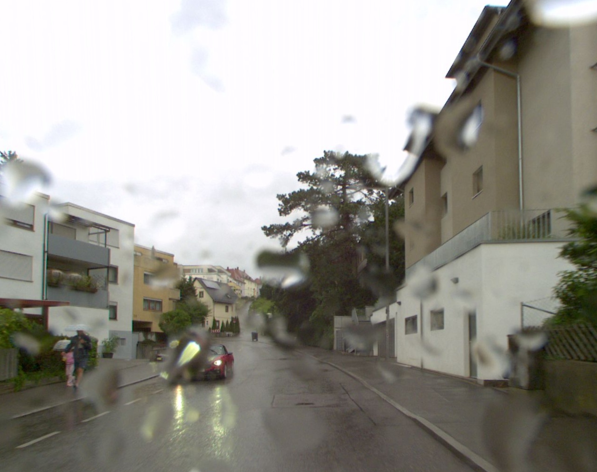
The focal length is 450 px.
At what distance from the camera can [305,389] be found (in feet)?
39.5

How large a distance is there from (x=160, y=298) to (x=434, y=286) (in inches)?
1592

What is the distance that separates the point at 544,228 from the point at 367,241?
23.6 m

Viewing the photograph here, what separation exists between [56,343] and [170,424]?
819cm

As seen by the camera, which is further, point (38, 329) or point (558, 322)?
point (38, 329)

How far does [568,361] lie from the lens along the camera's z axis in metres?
6.90

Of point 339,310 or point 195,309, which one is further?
point 195,309

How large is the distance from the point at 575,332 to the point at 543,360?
35.6 inches

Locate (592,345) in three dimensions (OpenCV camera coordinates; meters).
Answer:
(4.41, 1.60, 6.52)

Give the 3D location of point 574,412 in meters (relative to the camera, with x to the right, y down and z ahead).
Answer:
(4.34, 2.70, 6.64)

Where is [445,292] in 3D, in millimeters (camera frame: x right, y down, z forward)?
(4885, 1846, 14904)

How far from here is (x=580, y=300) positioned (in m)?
7.39

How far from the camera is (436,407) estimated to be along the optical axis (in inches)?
324

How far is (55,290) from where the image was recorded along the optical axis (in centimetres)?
2626

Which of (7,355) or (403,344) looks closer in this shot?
(7,355)

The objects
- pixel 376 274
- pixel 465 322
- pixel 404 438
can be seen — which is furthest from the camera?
pixel 376 274

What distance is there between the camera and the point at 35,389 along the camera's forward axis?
12.3m

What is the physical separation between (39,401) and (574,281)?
446 inches

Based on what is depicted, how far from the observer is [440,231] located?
26.9m

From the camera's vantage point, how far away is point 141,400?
10.4m

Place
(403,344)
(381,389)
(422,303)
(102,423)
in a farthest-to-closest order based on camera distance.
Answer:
(403,344) → (422,303) → (381,389) → (102,423)

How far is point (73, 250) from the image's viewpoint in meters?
28.0

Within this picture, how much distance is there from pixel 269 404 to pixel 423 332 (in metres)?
9.21
